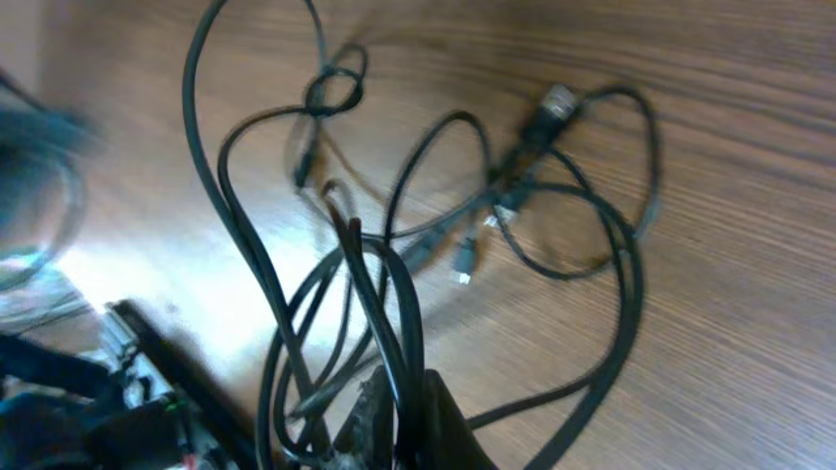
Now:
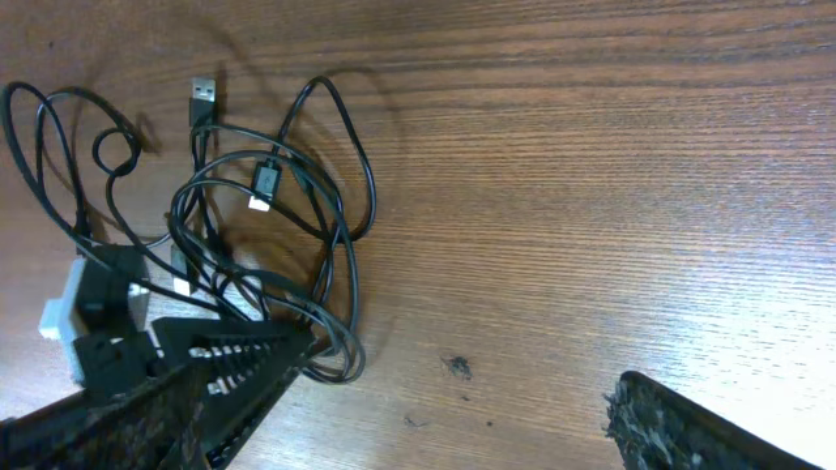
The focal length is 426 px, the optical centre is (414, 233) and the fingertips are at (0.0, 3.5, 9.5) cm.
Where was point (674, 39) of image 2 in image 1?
out of view
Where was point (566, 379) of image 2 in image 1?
out of view
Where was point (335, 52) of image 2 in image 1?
[741, 81]
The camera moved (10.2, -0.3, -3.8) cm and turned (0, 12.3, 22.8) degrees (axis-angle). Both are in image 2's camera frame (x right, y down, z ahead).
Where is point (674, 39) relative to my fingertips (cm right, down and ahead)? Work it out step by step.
Same point in image 1: out of view, so can't triangulate
Depth by eye ~ 17.7 cm
Right of the camera ~ 11.0 cm
Down from the camera ~ -8.2 cm
From the fingertips = (right, down, depth) - fingertips = (11.0, -8.2, 17.7) - (0.0, 3.5, 9.5) = (11.0, -11.7, 8.2) cm
Would closing now pinch that exact spot? no
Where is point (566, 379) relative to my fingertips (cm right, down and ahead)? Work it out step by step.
Same point in image 1: out of view, so can't triangulate
Depth by eye ~ 22.7 cm
Right of the camera = (x - centre x) * depth / focal length = (566 - 414) * 22.7 / 426 = 8.1 cm
Down from the camera = (y - centre y) * depth / focal length = (379 - 233) * 22.7 / 426 = 7.8 cm
From the fingertips = (right, down, depth) - fingertips = (8.1, 7.8, 22.7) - (0.0, 3.5, 9.5) = (8.1, 4.3, 13.2) cm
Would closing now pinch that exact spot? no
